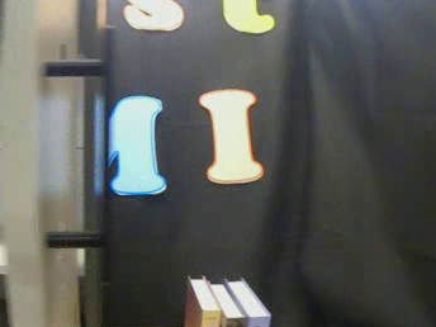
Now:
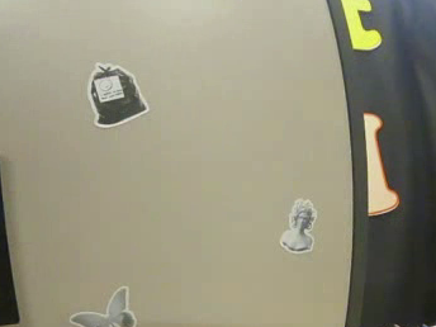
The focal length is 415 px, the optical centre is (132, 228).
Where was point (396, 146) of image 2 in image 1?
[269, 122]
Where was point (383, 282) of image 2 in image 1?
[239, 247]
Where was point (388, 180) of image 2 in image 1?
[254, 153]
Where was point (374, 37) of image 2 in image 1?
[267, 21]
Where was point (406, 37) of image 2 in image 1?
[304, 22]
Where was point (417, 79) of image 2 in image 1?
[308, 62]
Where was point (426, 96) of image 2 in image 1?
[313, 79]
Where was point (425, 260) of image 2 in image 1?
[295, 233]
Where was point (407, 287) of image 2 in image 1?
[265, 254]
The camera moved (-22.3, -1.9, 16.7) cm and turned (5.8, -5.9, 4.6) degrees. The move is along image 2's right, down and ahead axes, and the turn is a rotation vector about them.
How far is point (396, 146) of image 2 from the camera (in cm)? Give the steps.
Match in image 1: (269, 122)
Lens distortion: too large to triangulate
Estimated depth ≈ 94.8 cm
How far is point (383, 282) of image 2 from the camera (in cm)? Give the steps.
Match in image 1: (239, 247)
Lens distortion: too large to triangulate
Estimated depth ≈ 96.6 cm
